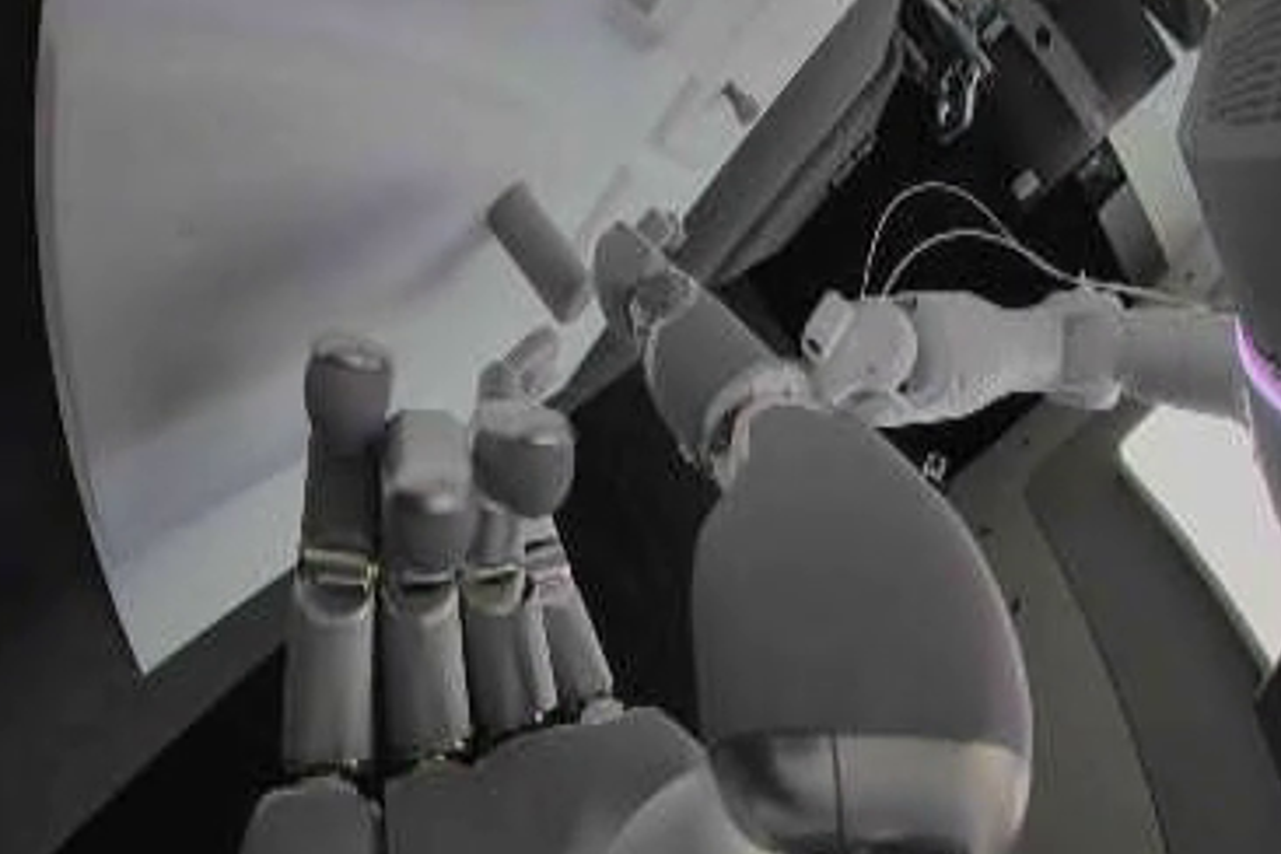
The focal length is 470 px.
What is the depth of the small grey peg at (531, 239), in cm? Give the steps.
Real span ≈ 3.9 cm
Opposite edges: (501, 197), (581, 307)
Span in the image = √((581 − 501)² + (307 − 197)²) = 136 px
Distance = focal length × real span / span in the image = 470 × 3.9 / 136 = 13.5 cm
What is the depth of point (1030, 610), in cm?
164.7
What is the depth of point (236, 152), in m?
0.06
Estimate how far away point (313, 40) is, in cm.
6.0
